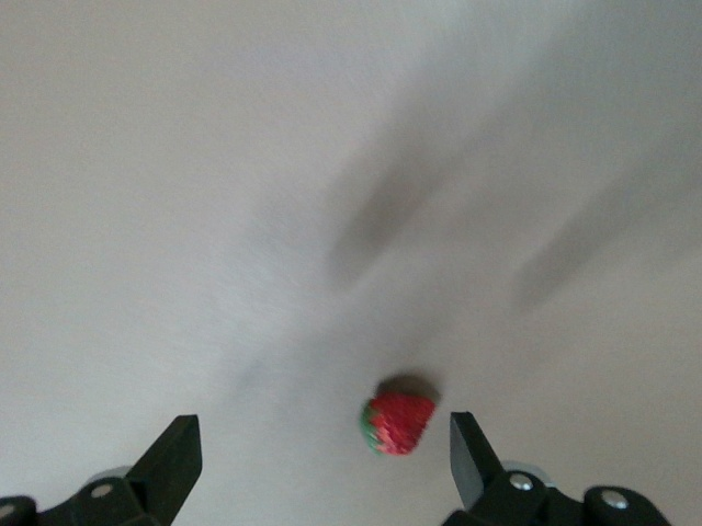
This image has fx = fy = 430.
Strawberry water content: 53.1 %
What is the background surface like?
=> A plain, pale grey-white surface
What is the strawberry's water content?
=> The strawberry's water content is 53.1 %.
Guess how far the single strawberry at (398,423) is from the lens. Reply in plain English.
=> The single strawberry at (398,423) is at a depth of 0.226 m.
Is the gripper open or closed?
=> The gripper is open.
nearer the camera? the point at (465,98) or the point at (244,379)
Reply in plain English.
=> Of the point at (465,98) and the point at (244,379), nearest the camera position is the point at (465,98).
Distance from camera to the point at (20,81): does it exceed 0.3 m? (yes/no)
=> No
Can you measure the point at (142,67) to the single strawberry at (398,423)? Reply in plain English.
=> A straight line from the point at (142,67) to the single strawberry at (398,423) would be 0.218 m long.
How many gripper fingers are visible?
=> Two fingers
